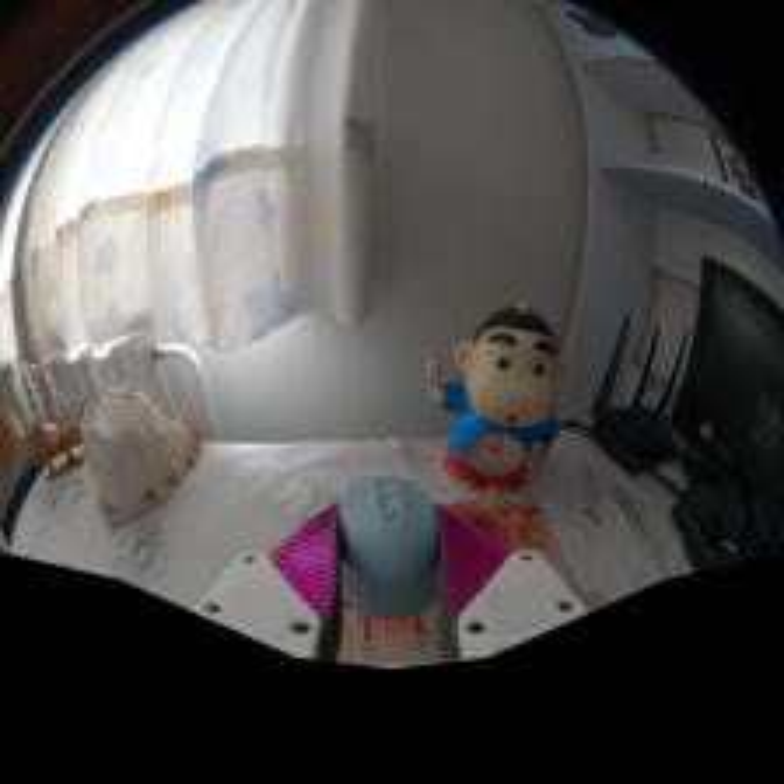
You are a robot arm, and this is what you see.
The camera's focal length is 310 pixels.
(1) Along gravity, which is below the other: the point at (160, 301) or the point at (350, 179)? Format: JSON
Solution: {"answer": "point at (160, 301)"}
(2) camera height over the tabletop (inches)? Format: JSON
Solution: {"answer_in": 11.3}
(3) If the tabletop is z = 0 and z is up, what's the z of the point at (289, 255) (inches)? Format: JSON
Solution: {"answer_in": 9.3}
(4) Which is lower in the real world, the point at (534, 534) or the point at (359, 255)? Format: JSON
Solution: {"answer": "point at (534, 534)"}
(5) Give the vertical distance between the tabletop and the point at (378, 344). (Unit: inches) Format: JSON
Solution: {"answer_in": 2.3}
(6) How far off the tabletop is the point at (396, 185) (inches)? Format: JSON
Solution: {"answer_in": 14.5}
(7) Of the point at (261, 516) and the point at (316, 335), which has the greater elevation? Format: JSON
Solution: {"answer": "point at (316, 335)"}
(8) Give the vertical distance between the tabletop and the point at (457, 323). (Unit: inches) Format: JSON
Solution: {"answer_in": 4.3}
